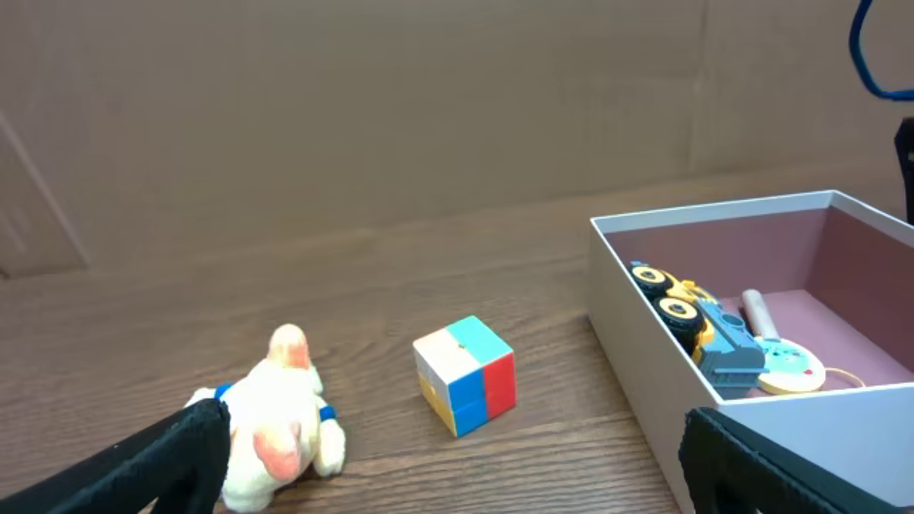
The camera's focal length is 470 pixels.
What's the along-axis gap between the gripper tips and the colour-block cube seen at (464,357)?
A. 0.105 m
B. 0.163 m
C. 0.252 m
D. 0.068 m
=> B
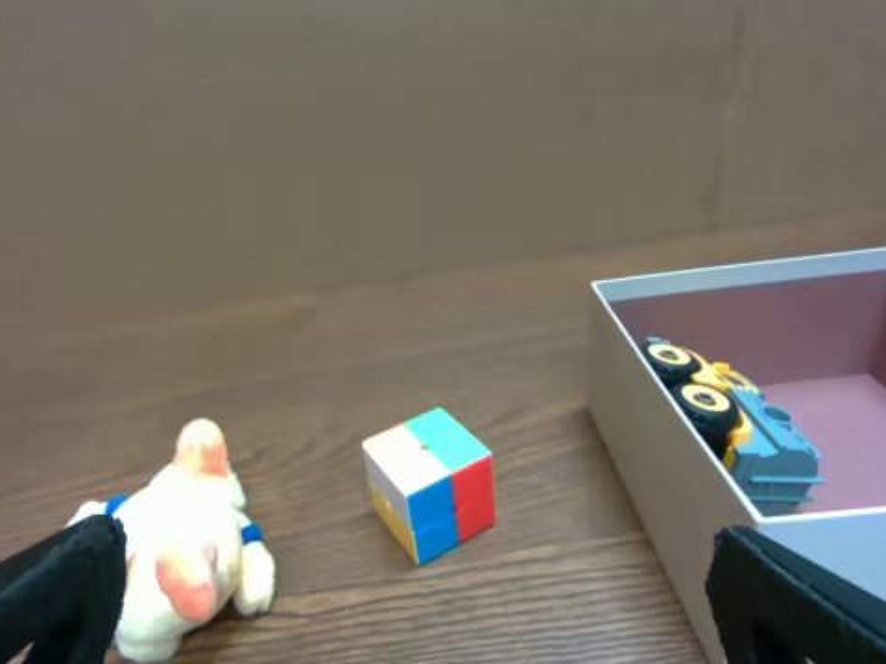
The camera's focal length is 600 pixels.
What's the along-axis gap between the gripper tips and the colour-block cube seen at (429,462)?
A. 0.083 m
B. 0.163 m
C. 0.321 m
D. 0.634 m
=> B
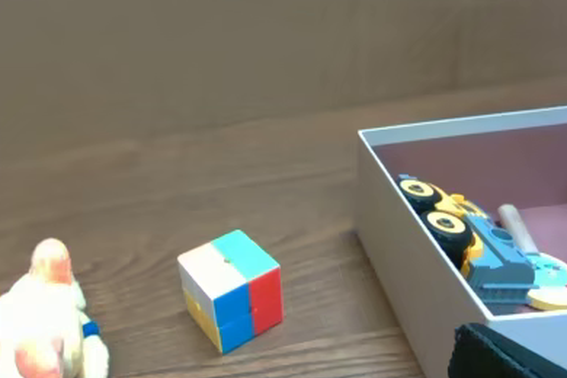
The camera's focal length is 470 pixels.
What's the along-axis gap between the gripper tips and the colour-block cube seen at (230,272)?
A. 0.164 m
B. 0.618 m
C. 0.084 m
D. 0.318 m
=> A
